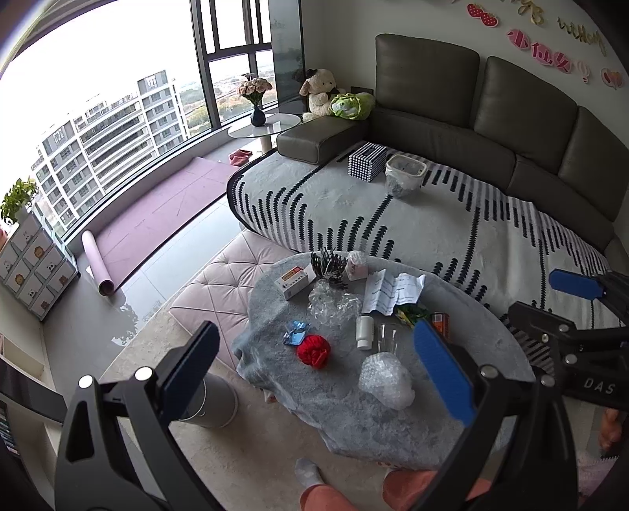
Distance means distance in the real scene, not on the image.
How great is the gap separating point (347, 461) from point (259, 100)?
1.88 meters

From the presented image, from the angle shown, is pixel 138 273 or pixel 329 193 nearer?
pixel 329 193

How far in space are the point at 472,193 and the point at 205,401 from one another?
1382mm

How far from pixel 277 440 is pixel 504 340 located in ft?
2.87

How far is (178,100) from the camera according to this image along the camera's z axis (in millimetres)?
1971

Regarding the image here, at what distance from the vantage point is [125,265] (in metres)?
1.34

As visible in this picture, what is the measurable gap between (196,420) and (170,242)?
1.25 metres

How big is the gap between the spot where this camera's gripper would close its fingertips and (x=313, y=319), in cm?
53.3

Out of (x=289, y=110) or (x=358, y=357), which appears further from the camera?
(x=289, y=110)

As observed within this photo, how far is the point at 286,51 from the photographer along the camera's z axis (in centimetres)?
116.0

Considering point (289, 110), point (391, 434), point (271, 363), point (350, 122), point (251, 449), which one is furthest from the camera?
point (289, 110)

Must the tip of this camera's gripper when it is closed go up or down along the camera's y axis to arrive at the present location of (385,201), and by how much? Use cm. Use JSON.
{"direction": "up", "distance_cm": 24.9}

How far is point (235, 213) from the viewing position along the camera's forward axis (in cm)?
126.5

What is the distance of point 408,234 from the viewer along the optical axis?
32.20 inches

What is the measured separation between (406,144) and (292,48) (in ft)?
3.19

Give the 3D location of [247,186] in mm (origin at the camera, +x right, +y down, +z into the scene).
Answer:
(-329, -331, 1101)

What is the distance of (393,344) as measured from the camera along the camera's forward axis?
583 millimetres

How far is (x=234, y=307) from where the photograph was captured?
40.05 inches

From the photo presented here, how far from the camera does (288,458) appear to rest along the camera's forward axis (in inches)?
26.51

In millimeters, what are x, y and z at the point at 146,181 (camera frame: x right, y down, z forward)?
(-1715, -746, 1919)

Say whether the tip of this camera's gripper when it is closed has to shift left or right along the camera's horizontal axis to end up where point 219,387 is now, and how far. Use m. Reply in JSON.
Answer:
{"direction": "left", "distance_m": 0.347}

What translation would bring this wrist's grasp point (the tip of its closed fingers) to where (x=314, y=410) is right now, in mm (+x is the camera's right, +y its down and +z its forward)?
(-4, 330, 353)

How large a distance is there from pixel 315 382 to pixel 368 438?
193mm

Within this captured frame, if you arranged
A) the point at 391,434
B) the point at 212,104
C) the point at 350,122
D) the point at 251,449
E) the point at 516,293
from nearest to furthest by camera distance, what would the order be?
the point at 391,434 → the point at 516,293 → the point at 251,449 → the point at 350,122 → the point at 212,104

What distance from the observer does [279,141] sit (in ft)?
3.75

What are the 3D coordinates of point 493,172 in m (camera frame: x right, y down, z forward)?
(0.999, -0.467, 1.033)

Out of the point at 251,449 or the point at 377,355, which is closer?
the point at 377,355
